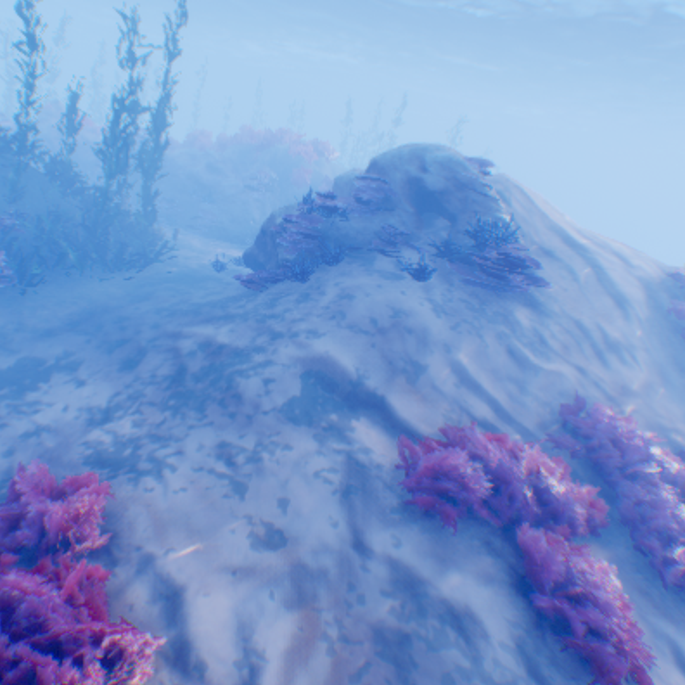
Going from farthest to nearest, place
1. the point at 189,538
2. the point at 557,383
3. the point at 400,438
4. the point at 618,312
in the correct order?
the point at 618,312 > the point at 557,383 > the point at 400,438 > the point at 189,538

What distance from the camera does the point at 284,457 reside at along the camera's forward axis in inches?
286

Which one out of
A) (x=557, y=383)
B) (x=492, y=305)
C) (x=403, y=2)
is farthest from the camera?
(x=403, y=2)

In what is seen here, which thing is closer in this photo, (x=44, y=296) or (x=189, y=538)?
(x=189, y=538)

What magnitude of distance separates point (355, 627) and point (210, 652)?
1370 mm

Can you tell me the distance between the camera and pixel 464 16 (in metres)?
29.6

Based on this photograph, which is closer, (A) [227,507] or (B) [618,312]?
(A) [227,507]

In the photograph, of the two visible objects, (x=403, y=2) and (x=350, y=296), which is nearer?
(x=350, y=296)

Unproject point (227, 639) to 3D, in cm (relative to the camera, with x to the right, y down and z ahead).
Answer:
(-109, 267, 537)

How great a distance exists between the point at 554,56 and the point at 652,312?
29.8 metres

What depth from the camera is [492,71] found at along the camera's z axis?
43.7m

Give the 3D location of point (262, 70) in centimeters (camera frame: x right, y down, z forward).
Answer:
(-1155, -3907, 7406)

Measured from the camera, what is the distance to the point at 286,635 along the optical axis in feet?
18.1

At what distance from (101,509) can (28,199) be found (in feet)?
34.8

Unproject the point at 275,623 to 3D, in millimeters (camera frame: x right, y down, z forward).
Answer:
(-669, 2609, 5583)

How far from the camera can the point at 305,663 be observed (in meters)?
5.35

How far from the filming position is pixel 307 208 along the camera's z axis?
1120cm

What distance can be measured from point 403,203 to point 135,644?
9.50 meters

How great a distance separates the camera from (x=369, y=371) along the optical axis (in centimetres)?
870

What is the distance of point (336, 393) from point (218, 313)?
332cm

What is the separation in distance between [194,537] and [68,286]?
8.51 m

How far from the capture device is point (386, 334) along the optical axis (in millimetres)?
9177

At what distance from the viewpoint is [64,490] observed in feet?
21.4
